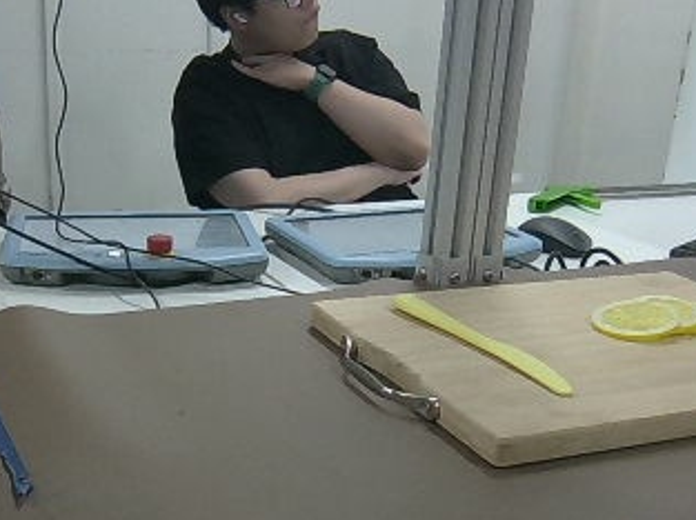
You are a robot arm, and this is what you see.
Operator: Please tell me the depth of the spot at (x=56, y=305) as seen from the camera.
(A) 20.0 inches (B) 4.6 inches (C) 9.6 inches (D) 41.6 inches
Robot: D
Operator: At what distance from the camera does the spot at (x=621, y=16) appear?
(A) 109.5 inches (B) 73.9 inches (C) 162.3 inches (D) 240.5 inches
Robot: A
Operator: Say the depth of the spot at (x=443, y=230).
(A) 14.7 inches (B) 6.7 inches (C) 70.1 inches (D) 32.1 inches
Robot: D
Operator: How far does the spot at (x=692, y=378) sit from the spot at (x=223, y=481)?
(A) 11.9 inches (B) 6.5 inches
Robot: A
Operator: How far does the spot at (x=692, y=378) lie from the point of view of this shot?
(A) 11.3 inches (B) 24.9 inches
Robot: B
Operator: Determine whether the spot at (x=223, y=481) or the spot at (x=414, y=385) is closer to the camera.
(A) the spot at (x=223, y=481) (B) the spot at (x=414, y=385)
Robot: A
